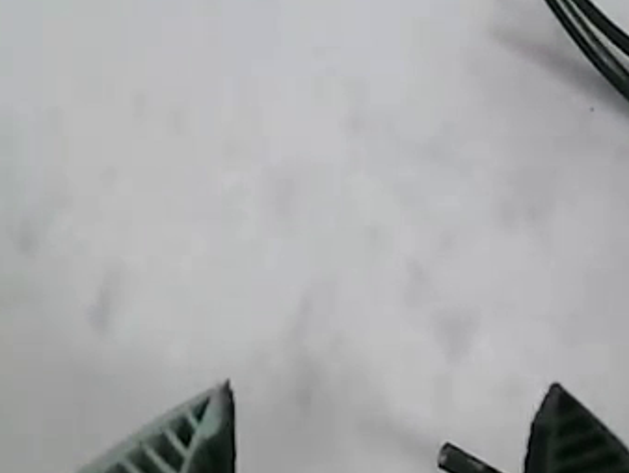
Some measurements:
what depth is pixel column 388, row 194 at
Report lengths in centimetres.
Maybe 20.4 cm.
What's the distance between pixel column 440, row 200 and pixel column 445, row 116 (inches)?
Around 1.0 in, point to point.
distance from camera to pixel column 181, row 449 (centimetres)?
It's roughly 10.9 cm from the lens.
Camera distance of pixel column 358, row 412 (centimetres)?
Its depth is about 18.0 cm.
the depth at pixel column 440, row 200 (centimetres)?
Approximately 20.2 cm.
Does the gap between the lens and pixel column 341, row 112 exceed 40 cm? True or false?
False.
